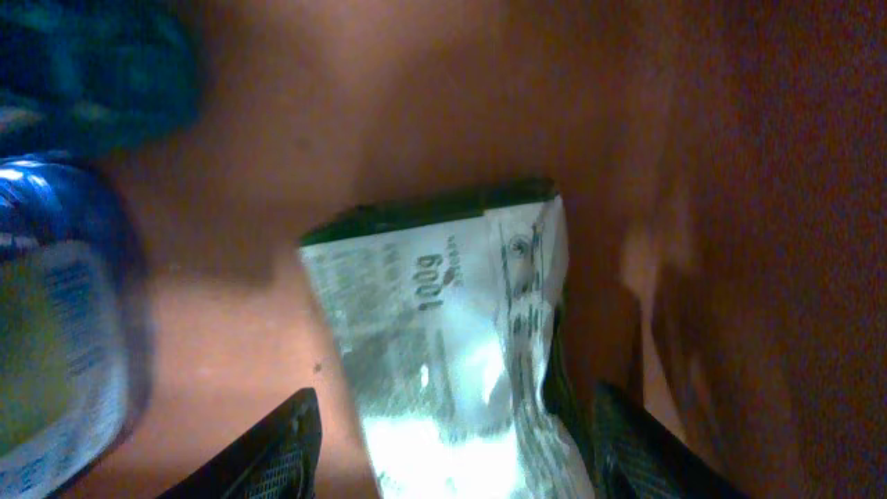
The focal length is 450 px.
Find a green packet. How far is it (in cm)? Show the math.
Location: (438, 269)
Endpoints: (345, 363), (558, 338)
Apparent size = sqrt((558 - 345)^2 + (363 - 338)^2) = 214 px
Actual size ≈ 4.5 cm
Distance = focal length * actual size / apparent size = 450 * 4.5 / 214 = 9.5 cm
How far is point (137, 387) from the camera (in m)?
0.13
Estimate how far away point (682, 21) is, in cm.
10.3
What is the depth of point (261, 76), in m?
0.11
